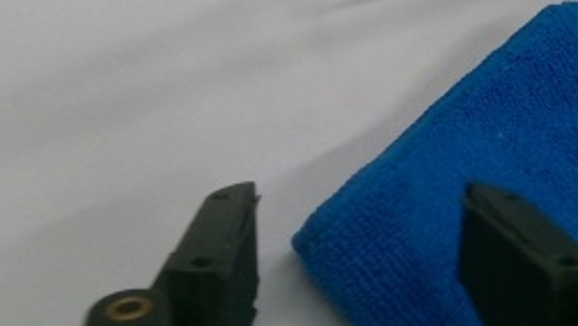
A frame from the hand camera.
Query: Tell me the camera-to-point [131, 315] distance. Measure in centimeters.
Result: About 6.5 cm.
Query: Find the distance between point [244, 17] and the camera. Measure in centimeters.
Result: Around 18.2 cm.
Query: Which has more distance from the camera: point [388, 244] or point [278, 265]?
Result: Point [278, 265] is deeper.
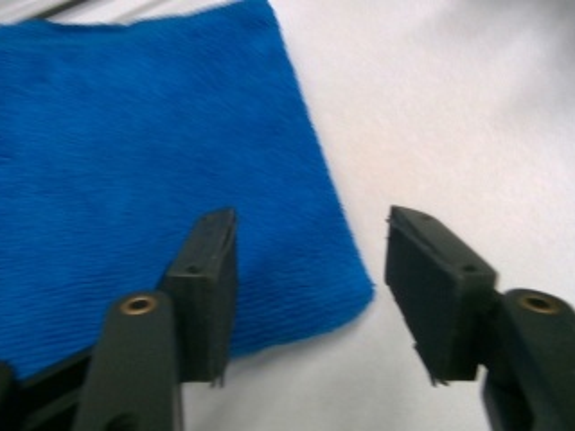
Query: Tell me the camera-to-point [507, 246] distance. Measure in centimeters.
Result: About 16.6 cm.
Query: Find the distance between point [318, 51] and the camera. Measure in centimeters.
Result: Around 21.6 cm.
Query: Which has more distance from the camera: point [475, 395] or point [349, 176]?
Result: Point [349, 176] is deeper.
